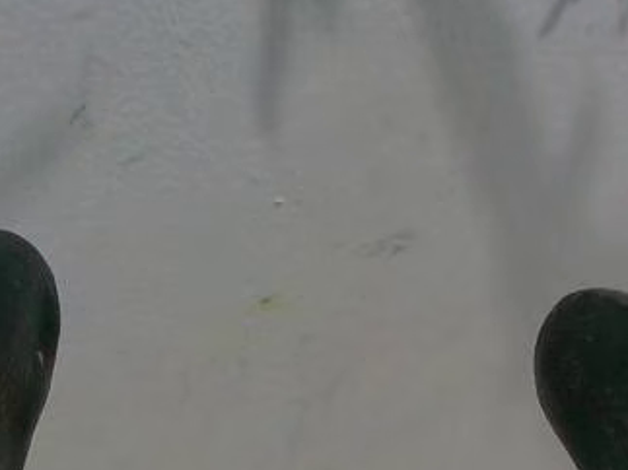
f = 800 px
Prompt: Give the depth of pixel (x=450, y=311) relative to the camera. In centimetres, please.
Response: ~49.1 centimetres

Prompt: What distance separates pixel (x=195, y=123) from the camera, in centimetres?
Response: ~32.4 centimetres

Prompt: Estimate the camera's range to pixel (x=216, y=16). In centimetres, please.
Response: ~30.2 centimetres

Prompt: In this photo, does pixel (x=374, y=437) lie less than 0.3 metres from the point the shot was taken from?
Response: no

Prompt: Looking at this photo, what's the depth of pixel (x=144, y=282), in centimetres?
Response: ~35.9 centimetres

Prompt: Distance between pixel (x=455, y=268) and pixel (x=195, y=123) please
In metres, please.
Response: ~0.206 metres

